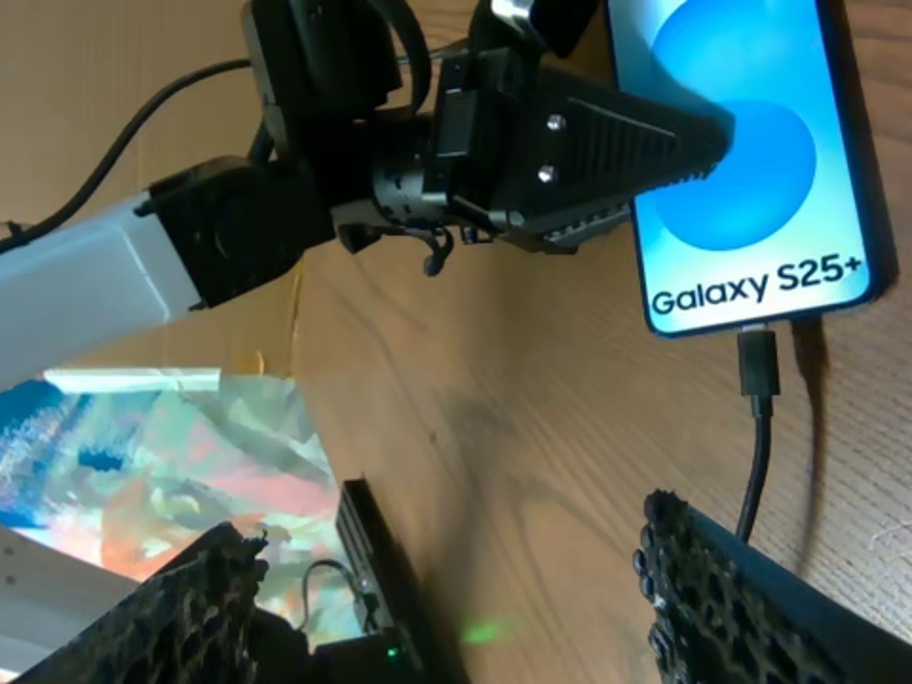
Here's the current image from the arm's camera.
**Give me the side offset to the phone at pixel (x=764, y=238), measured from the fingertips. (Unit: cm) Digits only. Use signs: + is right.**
11.8

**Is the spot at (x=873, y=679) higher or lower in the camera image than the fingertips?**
Lower

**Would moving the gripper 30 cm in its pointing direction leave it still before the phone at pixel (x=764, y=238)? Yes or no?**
No

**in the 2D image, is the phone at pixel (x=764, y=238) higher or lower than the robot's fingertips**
Higher

